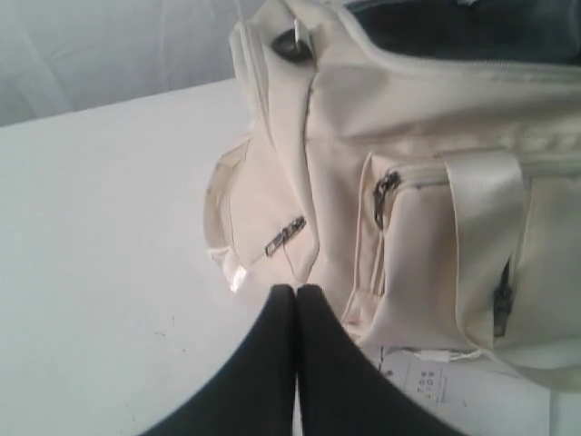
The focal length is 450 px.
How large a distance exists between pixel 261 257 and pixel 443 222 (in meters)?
0.15

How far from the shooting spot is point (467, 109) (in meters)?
0.24

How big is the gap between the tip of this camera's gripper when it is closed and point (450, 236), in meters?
0.15

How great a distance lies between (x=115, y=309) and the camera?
392mm

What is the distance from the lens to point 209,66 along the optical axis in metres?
0.78

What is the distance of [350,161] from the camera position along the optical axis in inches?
10.03

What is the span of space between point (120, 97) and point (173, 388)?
0.57 meters

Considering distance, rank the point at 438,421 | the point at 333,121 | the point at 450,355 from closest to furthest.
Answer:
the point at 438,421
the point at 333,121
the point at 450,355

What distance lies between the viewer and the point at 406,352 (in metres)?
0.33

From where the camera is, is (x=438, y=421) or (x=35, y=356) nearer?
(x=438, y=421)

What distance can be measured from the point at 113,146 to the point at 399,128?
1.551ft

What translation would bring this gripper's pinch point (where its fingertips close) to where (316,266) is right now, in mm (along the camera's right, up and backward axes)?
(15, -12, -166)

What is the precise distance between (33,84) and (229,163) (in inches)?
16.87

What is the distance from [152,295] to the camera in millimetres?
400

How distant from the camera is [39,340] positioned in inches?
14.72

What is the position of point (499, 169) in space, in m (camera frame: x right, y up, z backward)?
(0.108, 0.015, -0.233)

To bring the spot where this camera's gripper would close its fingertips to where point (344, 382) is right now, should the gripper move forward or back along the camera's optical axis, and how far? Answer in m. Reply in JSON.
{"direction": "back", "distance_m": 0.047}

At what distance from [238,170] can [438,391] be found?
270 mm

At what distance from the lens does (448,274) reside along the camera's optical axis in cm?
25.5

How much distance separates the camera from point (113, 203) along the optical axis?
513 mm

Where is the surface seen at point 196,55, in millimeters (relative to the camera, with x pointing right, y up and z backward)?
(-160, 242, -767)

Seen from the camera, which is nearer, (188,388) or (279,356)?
(279,356)

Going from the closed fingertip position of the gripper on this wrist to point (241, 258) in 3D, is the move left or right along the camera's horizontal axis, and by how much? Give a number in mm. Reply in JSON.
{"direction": "left", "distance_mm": 41}

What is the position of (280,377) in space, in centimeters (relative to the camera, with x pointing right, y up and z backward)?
(-0.2, -3.0, -7.5)

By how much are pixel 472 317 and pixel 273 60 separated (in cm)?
20.4

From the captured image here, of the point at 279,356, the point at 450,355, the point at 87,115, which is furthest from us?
the point at 87,115

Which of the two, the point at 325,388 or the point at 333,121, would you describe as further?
the point at 333,121
